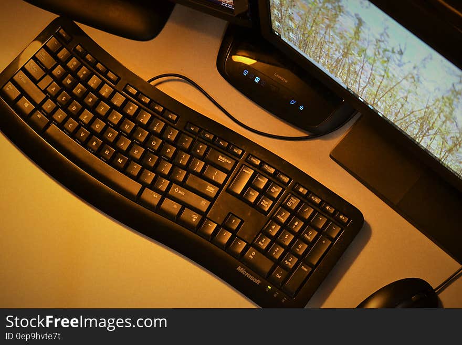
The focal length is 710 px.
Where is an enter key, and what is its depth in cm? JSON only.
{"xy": [201, 186], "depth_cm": 80.3}
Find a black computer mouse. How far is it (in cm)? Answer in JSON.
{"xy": [402, 295], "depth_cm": 77.3}
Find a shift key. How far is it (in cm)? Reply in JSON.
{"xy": [188, 198], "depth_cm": 80.1}
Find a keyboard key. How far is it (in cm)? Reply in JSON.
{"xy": [92, 163], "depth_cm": 81.2}
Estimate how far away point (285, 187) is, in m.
0.800
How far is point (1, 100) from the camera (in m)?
0.829
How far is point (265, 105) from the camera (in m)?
0.851
